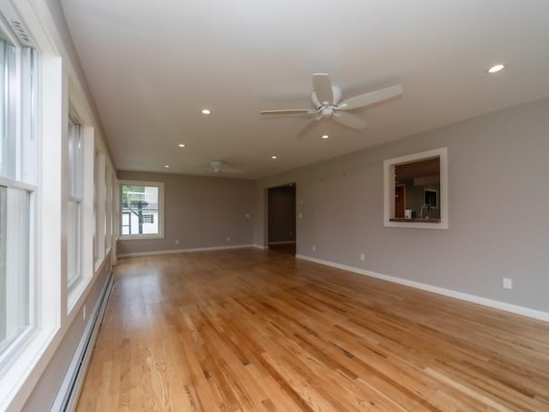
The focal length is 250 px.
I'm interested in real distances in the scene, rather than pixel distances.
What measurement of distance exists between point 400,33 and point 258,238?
308 inches

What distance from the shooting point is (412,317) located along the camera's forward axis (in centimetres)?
296

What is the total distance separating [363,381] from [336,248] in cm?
396

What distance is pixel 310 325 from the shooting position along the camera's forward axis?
9.03 ft

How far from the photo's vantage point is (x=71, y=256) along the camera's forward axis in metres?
2.31

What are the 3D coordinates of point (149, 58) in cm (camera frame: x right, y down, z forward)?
(-107, -126, 212)

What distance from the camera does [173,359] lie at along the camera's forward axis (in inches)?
83.8

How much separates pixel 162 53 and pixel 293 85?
4.06ft

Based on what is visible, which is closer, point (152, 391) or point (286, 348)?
point (152, 391)

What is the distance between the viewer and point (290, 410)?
1.57m

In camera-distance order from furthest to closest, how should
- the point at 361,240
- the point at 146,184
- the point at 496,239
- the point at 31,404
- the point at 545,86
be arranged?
the point at 146,184 > the point at 361,240 > the point at 496,239 > the point at 545,86 > the point at 31,404

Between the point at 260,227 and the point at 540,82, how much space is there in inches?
293

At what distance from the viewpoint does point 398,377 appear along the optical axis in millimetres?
1879

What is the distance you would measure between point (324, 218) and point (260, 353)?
4.24m

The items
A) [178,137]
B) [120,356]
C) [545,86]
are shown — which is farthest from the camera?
[178,137]

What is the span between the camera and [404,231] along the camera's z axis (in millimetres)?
4383

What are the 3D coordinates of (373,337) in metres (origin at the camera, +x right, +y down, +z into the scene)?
(1.00, 1.32, 2.49)

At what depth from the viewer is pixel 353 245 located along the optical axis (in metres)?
5.30

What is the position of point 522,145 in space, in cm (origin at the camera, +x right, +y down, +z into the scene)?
(310, -76, 311)

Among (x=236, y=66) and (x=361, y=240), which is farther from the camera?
(x=361, y=240)

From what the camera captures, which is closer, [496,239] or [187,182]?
[496,239]

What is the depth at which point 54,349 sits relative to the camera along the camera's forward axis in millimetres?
1341

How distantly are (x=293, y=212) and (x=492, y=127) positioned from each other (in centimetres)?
748
